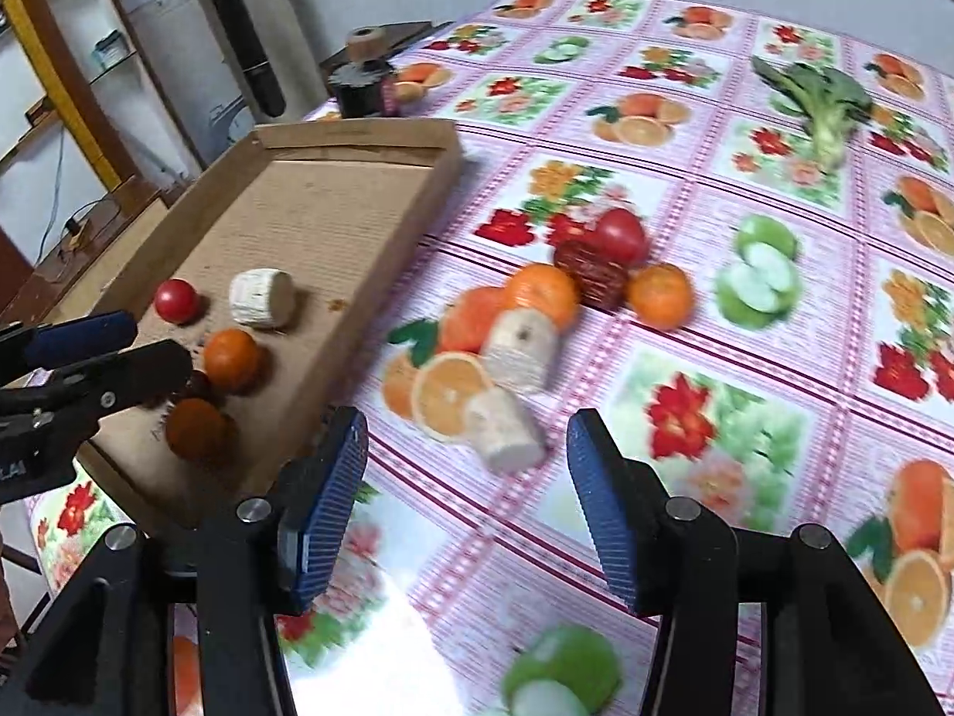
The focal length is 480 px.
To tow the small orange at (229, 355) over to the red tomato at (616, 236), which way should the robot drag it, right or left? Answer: right
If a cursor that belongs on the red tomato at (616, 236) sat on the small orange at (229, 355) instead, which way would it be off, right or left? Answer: left
